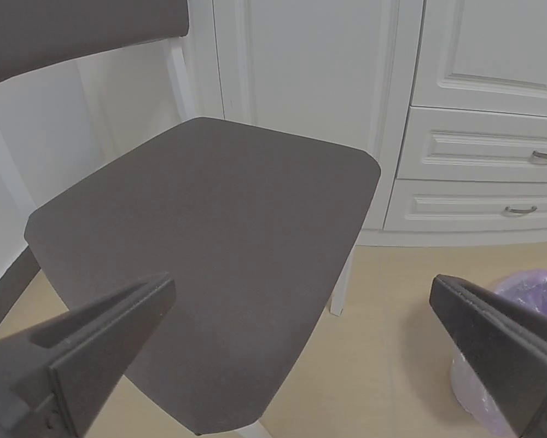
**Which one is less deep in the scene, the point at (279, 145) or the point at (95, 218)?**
the point at (95, 218)

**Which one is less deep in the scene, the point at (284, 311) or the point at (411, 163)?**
the point at (284, 311)

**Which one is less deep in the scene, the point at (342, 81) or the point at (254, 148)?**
the point at (254, 148)

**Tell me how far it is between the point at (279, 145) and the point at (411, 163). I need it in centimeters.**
35.7 centimetres

